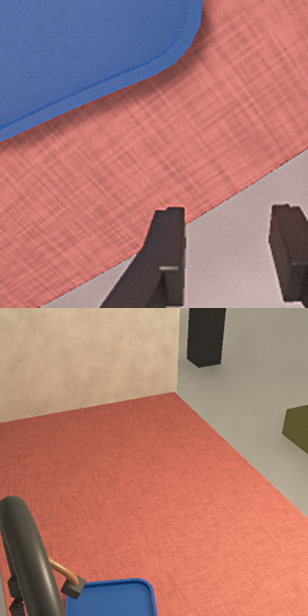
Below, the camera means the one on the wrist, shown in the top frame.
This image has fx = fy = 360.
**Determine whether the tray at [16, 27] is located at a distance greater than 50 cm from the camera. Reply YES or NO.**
NO.

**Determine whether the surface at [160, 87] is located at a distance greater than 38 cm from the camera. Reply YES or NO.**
NO.

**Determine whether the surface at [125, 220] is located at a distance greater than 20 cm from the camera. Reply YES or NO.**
YES.

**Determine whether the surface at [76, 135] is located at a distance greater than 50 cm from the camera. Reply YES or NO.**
NO.

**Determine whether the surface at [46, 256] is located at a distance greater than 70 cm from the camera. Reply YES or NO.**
NO.

